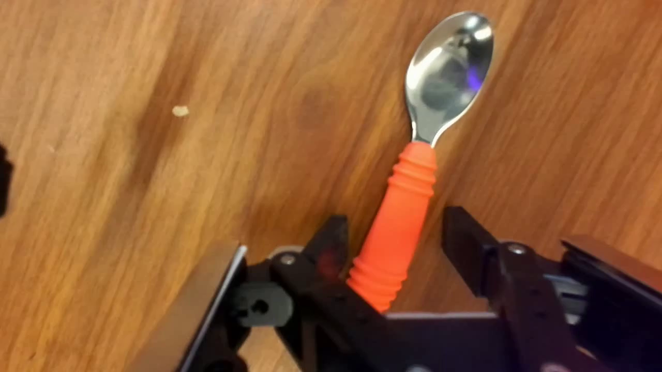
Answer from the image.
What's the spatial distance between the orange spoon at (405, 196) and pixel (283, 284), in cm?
6.8 centimeters
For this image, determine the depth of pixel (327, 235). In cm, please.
13.8 centimeters
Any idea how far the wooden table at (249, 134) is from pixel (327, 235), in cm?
4.9 centimeters
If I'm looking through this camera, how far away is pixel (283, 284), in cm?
11.0 centimeters
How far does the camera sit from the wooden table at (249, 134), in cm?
14.7 centimeters
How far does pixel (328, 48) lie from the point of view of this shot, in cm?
14.3 centimeters
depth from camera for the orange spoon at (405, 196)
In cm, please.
15.5 centimeters
